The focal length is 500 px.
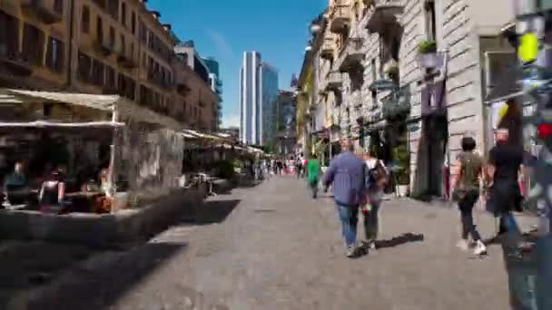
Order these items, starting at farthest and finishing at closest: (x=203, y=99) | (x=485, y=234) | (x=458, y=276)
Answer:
(x=203, y=99) > (x=485, y=234) > (x=458, y=276)

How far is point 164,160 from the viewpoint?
12.4m

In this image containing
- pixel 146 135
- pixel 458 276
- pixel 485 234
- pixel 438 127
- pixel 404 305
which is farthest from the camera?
pixel 438 127

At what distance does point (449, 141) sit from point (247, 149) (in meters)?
22.6

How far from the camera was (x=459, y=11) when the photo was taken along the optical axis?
13539 millimetres

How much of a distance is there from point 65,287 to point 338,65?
27.6 m

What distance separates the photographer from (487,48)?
12.7 meters

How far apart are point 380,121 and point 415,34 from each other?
4.64 m

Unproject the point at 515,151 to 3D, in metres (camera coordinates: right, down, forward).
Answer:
(3.16, -0.04, 6.60)

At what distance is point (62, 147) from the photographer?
52.2ft

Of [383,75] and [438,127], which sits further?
[383,75]

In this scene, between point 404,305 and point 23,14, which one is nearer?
point 404,305

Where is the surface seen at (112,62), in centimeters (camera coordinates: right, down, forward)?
(-1193, -677, 3631)

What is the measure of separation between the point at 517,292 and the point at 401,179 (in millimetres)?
13184

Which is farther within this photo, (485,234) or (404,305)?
(485,234)

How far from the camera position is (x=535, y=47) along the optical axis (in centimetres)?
323

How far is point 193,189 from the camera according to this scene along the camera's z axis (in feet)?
50.1

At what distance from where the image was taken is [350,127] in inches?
1182

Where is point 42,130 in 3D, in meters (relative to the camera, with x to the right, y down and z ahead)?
(-6.06, -0.62, 12.93)

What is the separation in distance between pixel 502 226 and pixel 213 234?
4857 millimetres

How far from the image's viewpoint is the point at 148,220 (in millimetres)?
9594

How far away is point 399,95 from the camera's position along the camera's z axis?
18.6 meters

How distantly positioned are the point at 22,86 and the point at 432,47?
17.7 meters
